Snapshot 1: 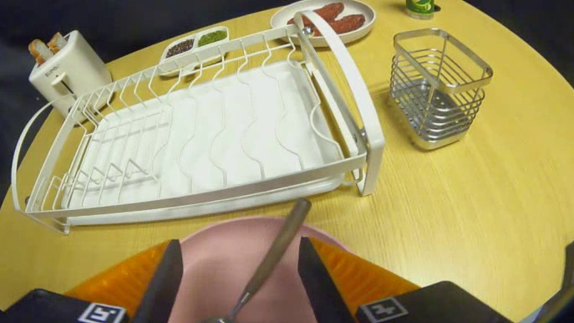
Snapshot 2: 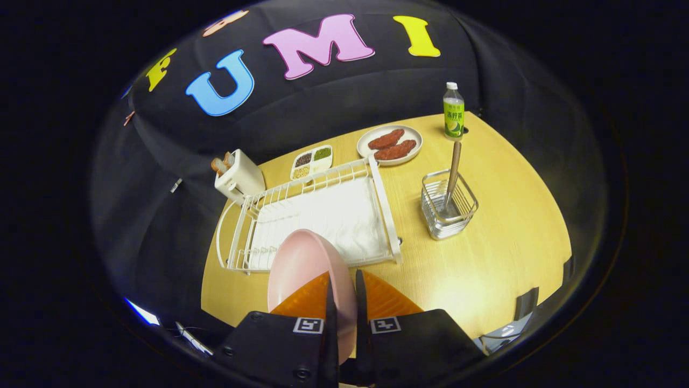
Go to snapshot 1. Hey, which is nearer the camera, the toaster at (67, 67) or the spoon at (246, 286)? spoon
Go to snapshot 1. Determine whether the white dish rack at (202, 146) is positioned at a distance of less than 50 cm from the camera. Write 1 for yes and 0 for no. 1
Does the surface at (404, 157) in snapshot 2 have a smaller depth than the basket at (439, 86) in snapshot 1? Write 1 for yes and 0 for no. 0
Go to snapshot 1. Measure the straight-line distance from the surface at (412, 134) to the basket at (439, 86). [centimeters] 8.5
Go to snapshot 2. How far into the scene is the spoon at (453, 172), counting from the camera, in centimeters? 25.8
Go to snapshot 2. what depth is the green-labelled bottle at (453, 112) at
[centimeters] 34.7
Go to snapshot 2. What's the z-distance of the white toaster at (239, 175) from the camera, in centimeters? 48.2
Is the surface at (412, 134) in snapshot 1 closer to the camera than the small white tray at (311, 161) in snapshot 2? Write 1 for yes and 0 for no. 1
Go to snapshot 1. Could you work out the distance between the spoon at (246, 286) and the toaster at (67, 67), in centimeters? 50.2
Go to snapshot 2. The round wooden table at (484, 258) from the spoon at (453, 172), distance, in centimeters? 19.2
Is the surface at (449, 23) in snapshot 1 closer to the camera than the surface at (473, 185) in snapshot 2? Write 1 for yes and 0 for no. 0
